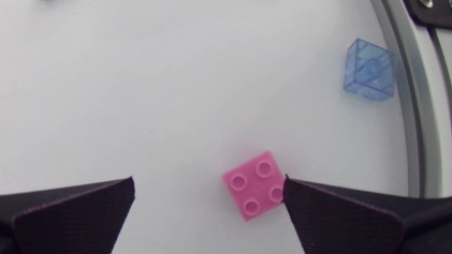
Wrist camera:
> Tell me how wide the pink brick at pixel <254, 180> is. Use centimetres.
3.1 centimetres wide.
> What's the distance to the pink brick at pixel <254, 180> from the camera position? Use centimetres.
Maybe 13.6 centimetres.
